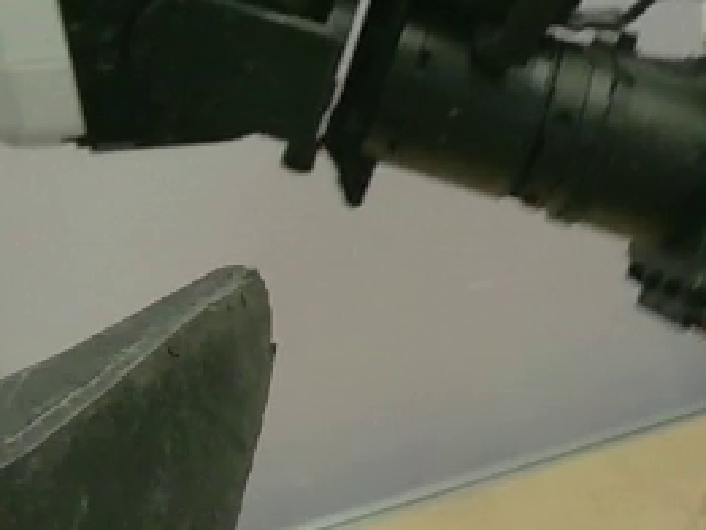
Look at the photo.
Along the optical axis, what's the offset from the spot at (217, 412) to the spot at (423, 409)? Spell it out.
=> Seventy-seven centimetres.
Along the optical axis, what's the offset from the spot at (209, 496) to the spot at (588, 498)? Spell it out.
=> Seventy centimetres.
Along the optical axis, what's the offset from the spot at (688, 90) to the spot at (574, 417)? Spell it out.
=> Sixty-one centimetres.
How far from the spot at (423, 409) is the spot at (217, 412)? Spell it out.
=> Seventy-eight centimetres.
